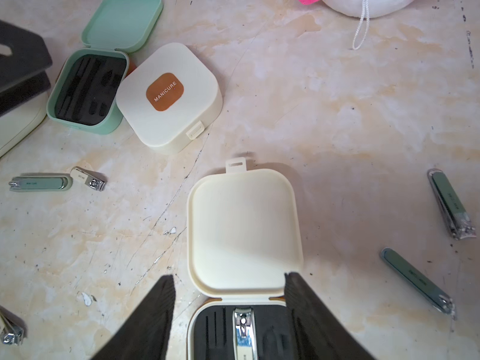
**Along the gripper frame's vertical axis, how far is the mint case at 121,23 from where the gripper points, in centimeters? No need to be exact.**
15 cm up.

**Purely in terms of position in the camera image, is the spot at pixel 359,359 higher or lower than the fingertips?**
Lower.

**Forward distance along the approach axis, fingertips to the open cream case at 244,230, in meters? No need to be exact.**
0.10 m.

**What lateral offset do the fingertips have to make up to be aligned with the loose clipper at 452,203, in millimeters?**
198 mm right.

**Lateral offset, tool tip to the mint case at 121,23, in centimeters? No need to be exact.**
17 cm left.

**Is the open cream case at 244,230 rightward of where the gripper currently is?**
Yes.

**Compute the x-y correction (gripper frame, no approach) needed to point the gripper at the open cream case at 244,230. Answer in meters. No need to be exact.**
0.02 m right, 0.05 m down.

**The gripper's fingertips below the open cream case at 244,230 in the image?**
Yes.

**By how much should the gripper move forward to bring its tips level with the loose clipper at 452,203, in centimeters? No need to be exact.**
9 cm.

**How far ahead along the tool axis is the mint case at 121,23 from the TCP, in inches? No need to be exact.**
13 in.

